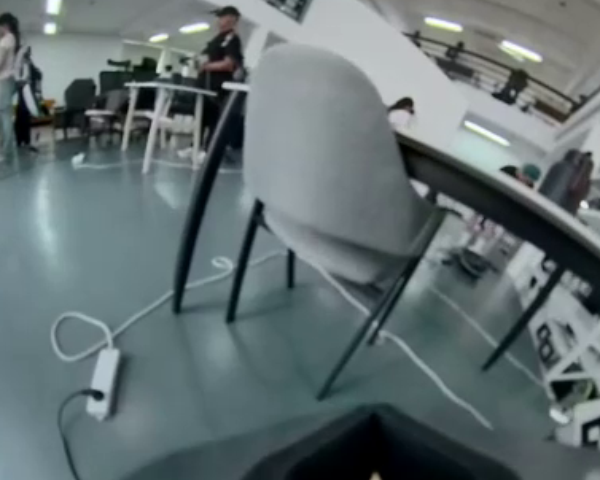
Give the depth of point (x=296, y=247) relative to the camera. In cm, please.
58 cm
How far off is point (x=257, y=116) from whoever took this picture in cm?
41 cm
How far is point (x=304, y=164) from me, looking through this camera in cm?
38 cm
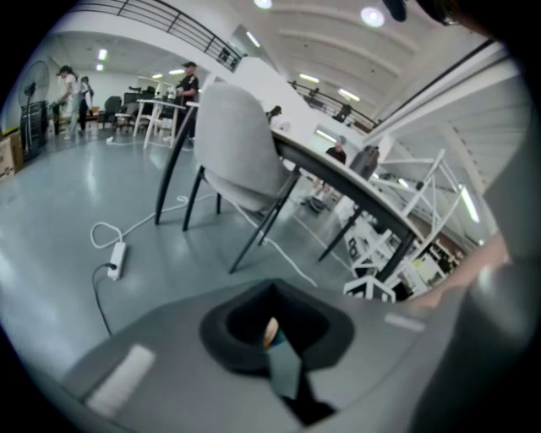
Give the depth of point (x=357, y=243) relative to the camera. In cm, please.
176 cm
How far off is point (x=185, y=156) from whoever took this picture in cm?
170 cm
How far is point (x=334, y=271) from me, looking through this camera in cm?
111 cm
